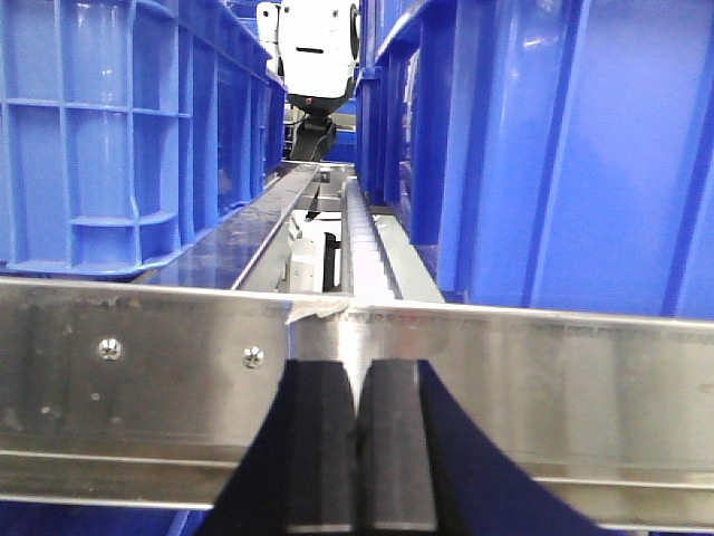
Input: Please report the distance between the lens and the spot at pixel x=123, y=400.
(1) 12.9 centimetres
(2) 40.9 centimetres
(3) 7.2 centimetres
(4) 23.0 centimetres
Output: 4
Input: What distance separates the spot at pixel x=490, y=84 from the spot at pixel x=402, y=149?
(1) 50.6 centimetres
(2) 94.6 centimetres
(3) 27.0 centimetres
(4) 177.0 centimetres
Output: 3
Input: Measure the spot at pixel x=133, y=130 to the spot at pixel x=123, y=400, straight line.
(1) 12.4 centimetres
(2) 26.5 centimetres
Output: 1
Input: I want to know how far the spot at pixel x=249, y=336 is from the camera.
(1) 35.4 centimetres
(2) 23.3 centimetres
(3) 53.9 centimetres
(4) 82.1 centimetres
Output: 2
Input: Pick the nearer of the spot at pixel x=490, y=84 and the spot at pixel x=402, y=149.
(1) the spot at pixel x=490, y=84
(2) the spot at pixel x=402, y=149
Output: 1
